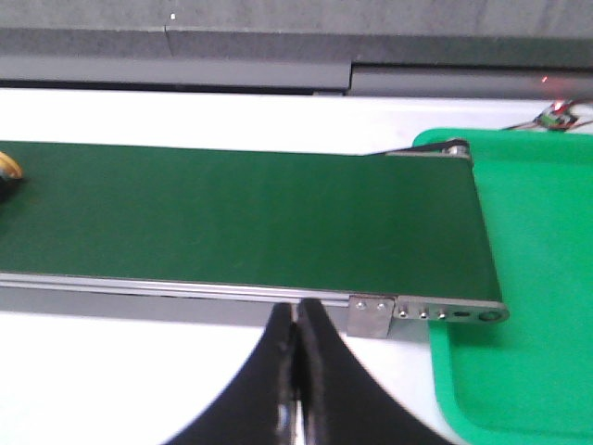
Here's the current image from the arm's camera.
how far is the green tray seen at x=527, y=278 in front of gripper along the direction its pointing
10.7 inches
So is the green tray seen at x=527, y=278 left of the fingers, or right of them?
right
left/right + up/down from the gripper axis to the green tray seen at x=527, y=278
8.1 inches to the right; 5.2 inches down
